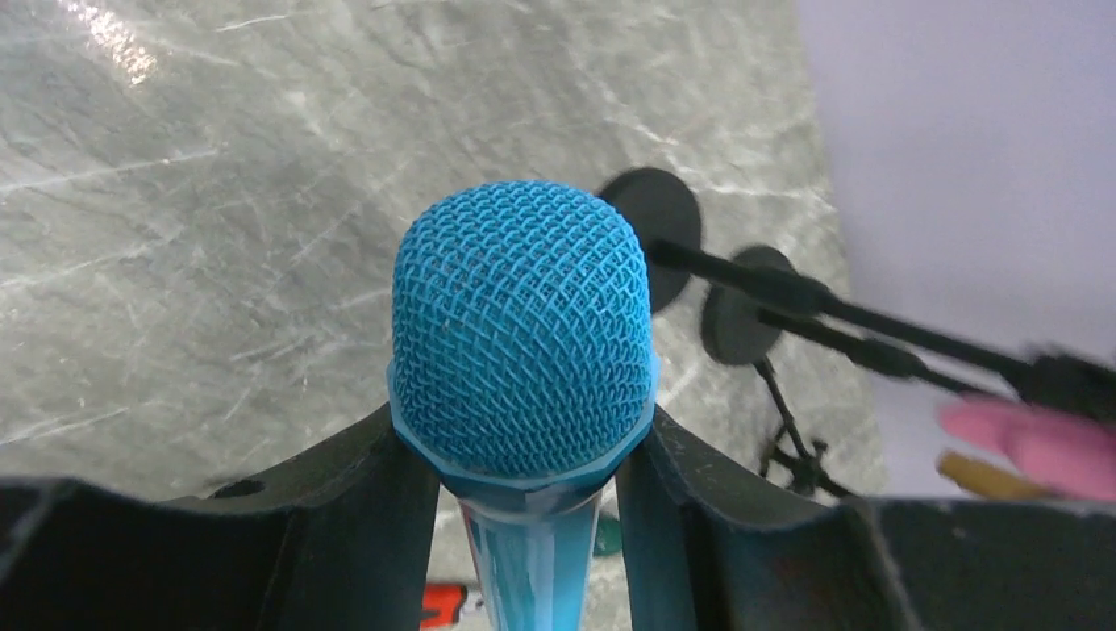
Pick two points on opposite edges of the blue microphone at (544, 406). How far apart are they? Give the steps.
Real size: about 4.6 cm
Opposite edges: (391, 406), (653, 406)
Size in the image = 653 - 391 = 262 px
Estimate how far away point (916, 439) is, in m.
0.692
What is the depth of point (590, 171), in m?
0.373
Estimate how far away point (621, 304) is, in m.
0.088
